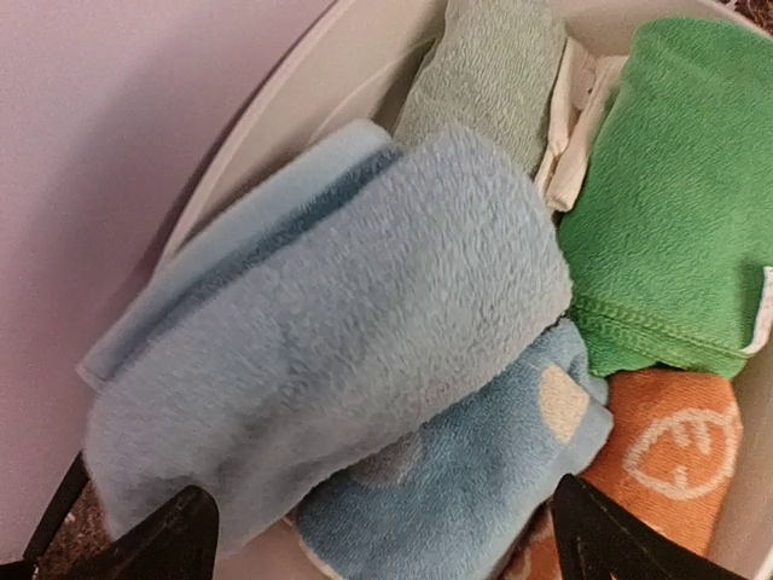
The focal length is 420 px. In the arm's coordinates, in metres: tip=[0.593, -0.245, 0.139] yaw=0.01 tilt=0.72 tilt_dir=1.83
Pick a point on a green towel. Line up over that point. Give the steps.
Green towel: pixel (667, 235)
Spot straight below the gripper: (419, 473)
Error right in the image ≈ 0.101 m
Error up in the image ≈ 0.079 m
Image right, in the arm's axes = (cos(yaw), sin(yaw)) = (cos(0.01), sin(0.01)) = (1.000, 0.010)
Image up, in the arm's axes = (-sin(yaw), cos(yaw)) = (-0.010, 1.000)
Move = error right · image right + error up · image up = 0.101 · (1.000, 0.010) + 0.079 · (-0.010, 1.000) = (0.100, 0.080) m
Target = tip + move = (0.593, -0.245) + (0.100, 0.080) = (0.693, -0.165) m
Distance to move = √(0.100² + 0.080²) = 0.128 m
Lined up before the move (within 0.02 m)? 0.128 ≥ 0.02, so no
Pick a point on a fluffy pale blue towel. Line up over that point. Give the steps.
Fluffy pale blue towel: pixel (283, 196)
Spot straight below the gripper: (419, 473)
Error right in the image ≈ -0.034 m
Error up in the image ≈ 0.093 m
Image right, in the arm's axes = (cos(yaw), sin(yaw)) = (cos(0.01), sin(0.01)) = (1.000, 0.010)
Image up, in the arm's axes = (-sin(yaw), cos(yaw)) = (-0.010, 1.000)
Move = error right · image right + error up · image up = -0.034 · (1.000, 0.010) + 0.093 · (-0.010, 1.000) = (-0.035, 0.093) m
Target = tip + move = (0.593, -0.245) + (-0.035, 0.093) = (0.558, -0.152) m
Distance to move = √((-0.035)² + 0.093²) = 0.099 m
Lined up before the move (within 0.02 m)? 0.099 ≥ 0.02, so no
